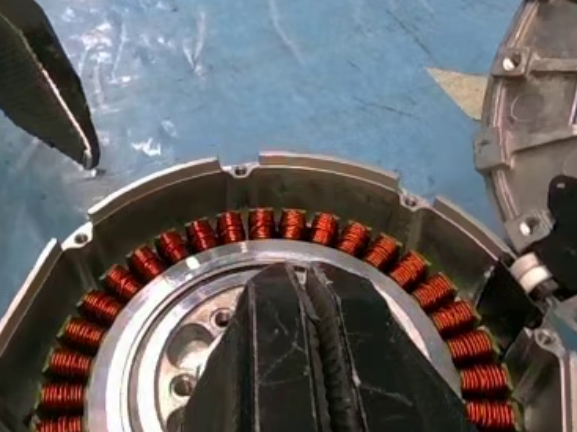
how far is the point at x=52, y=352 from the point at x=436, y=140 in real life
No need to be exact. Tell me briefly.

About 12 centimeters, straight-line.

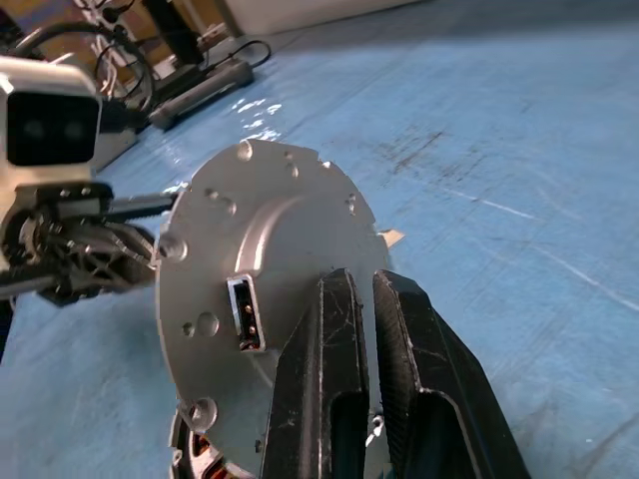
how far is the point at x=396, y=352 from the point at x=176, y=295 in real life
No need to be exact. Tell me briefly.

About 5 centimeters, straight-line.

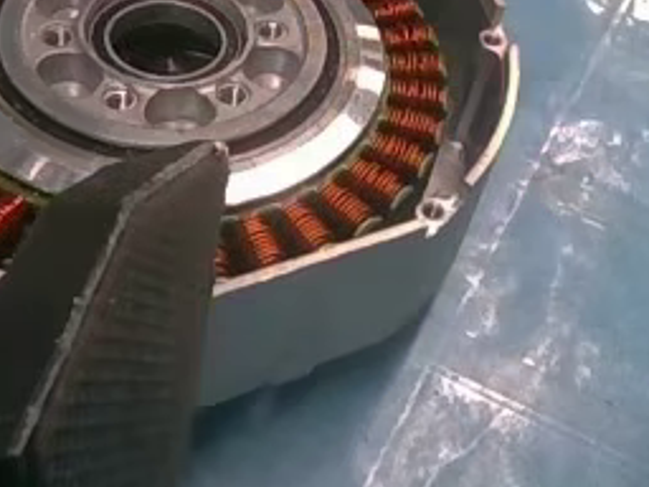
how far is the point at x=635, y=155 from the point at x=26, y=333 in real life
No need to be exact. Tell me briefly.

About 13 centimeters, straight-line.

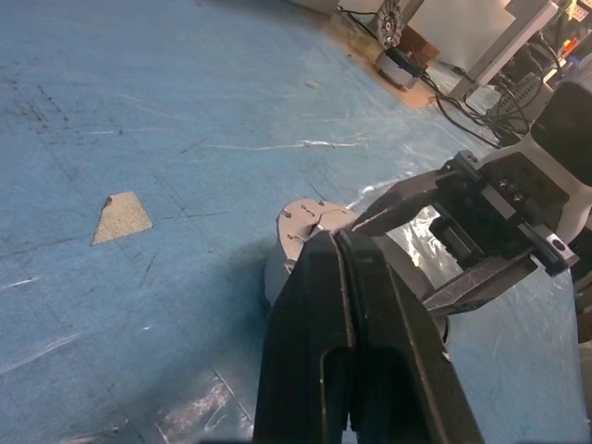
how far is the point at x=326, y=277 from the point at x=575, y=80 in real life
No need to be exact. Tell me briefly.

About 14 centimeters, straight-line.

